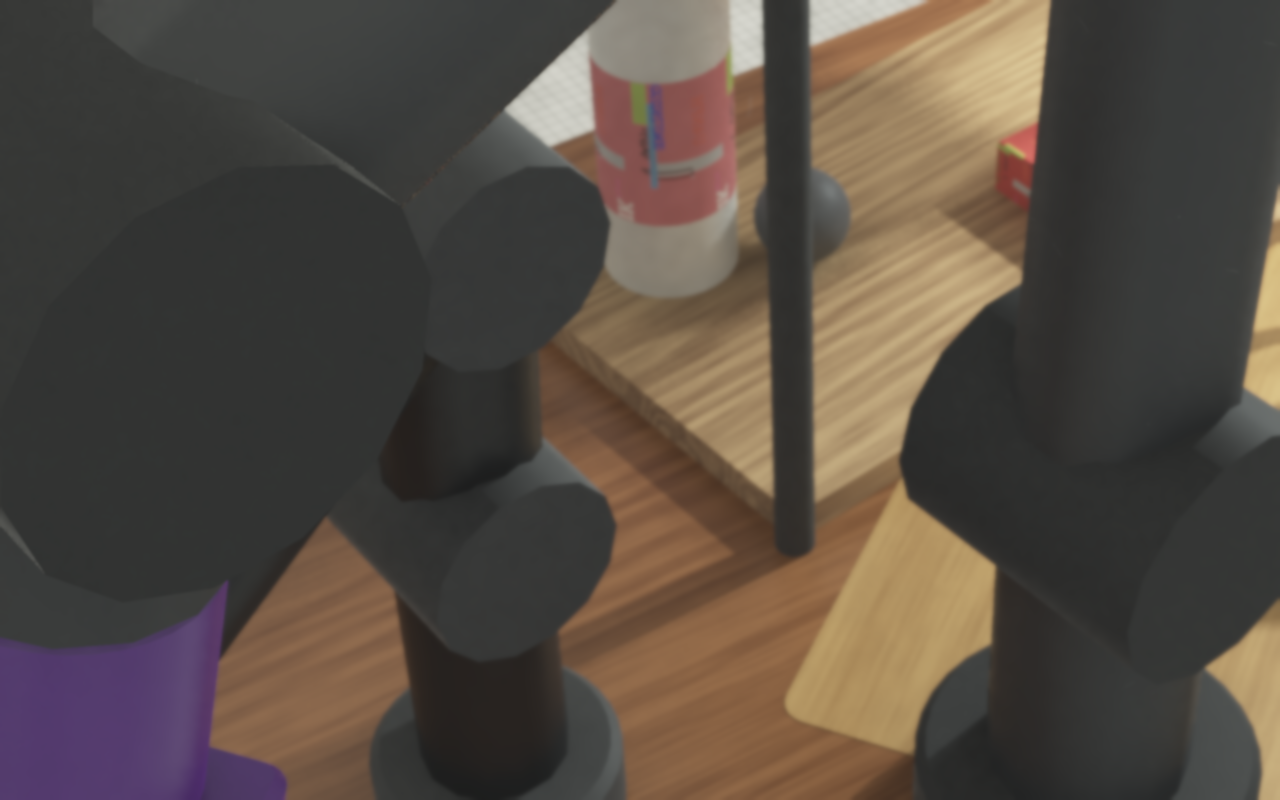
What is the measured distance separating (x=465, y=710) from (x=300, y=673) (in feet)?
0.482

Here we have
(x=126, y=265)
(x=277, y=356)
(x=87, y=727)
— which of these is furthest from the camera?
(x=87, y=727)

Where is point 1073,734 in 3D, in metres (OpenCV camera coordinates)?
(0.145, 0.112, 0.911)

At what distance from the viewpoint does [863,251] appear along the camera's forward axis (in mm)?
1206

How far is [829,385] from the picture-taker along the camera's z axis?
3.748 feet

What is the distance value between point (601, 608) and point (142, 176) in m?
0.618

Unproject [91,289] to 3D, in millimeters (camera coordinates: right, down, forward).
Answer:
(-94, -19, 468)

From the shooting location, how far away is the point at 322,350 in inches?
20.19

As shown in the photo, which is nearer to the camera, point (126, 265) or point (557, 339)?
point (126, 265)

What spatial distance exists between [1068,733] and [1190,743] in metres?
0.062

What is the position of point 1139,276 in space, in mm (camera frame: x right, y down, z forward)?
(143, -35, 778)

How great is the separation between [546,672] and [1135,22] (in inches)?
12.99

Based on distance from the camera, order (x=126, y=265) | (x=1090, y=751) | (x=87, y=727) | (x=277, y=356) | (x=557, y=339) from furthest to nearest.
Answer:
(x=557, y=339), (x=1090, y=751), (x=87, y=727), (x=277, y=356), (x=126, y=265)

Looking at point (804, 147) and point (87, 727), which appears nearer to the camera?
point (87, 727)

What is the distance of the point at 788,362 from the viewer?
1.020m

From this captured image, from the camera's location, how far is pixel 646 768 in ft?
3.330

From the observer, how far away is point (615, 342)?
116.9 cm

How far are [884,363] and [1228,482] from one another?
0.344 m

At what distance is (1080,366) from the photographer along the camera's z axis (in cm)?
80.8

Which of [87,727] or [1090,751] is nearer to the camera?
[87,727]

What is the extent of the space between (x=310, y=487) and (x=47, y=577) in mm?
55

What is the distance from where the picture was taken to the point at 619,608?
3.529 ft

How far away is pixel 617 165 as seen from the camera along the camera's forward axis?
1149 millimetres
